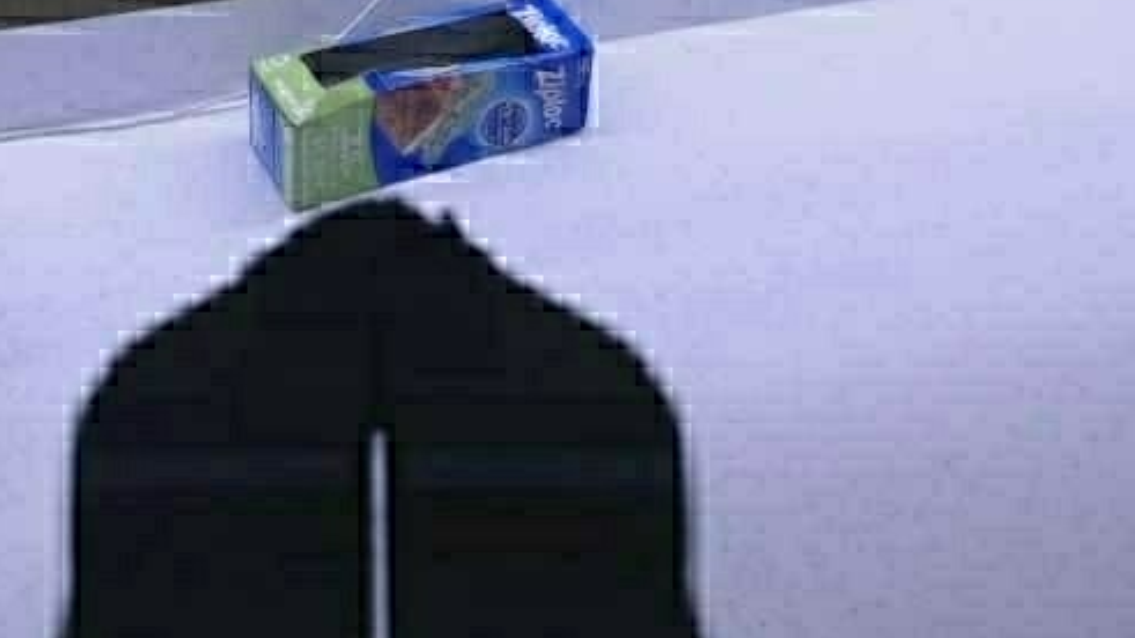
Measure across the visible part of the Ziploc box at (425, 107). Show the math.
Real size ≈ 7.4 cm
Edges: (403, 26), (442, 167)
Apparent size = √((442 - 403)² + (167 - 26)²) = 146 px
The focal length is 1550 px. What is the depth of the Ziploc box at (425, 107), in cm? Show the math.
Depth = focal length · real size / apparent size = 1550 · 7.4 / 146 = 78.6 cm
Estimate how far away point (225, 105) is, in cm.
81.5
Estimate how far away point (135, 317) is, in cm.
72.4
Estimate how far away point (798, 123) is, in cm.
85.7
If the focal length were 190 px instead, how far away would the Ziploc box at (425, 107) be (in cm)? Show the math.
Depth = focal length · real size / apparent size = 190 · 7.4 / 146 = 9.6 cm
